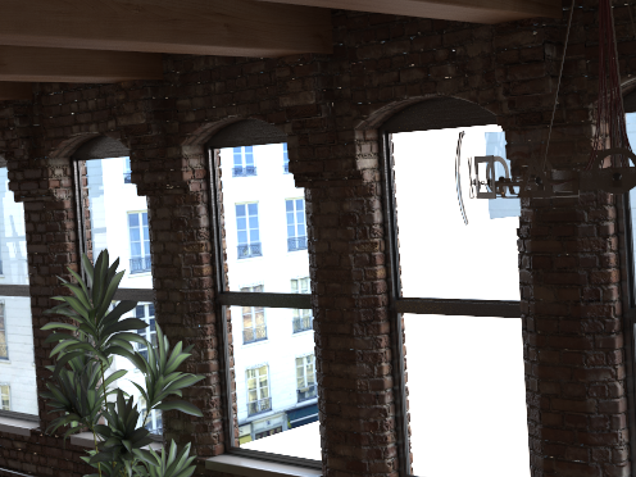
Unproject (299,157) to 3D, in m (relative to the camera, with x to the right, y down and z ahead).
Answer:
(-0.10, -0.47, 6.52)

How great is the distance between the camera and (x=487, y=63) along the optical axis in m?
5.56

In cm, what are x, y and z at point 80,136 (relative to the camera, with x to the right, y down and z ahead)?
(-165, -71, 802)

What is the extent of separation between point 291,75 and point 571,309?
2024 mm

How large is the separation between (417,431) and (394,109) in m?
1.80

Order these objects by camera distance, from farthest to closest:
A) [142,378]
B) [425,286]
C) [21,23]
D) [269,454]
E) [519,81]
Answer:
1. [142,378]
2. [269,454]
3. [425,286]
4. [519,81]
5. [21,23]

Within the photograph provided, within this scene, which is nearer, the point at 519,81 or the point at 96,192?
the point at 519,81

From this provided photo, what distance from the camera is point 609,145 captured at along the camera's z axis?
2477mm

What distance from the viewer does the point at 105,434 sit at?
22.5 ft

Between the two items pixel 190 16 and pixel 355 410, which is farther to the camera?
pixel 355 410

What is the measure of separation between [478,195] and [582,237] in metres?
2.78

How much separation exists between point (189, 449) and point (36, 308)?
1930mm

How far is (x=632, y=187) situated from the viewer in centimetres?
247

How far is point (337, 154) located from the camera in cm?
630

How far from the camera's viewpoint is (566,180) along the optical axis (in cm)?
252

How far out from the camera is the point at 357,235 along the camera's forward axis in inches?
250

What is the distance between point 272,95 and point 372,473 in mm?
2240

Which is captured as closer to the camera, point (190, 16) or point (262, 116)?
point (190, 16)

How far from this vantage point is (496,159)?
2640 mm

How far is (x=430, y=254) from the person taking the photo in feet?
20.4

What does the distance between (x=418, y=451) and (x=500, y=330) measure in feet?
3.06

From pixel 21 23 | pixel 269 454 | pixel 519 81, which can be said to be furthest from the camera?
pixel 269 454

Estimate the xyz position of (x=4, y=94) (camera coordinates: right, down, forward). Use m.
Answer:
(-2.20, -1.02, 8.12)
